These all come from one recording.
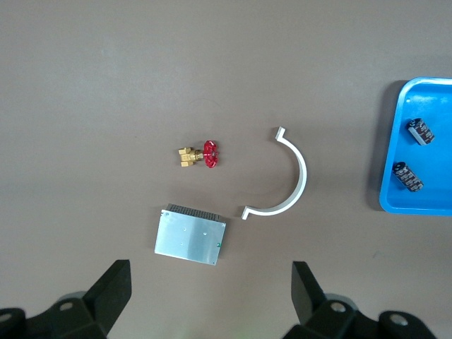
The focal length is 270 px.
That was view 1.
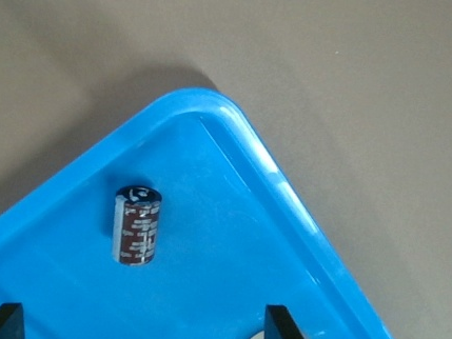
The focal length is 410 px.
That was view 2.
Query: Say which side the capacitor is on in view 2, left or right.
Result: left
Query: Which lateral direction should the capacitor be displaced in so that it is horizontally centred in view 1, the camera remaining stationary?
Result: left
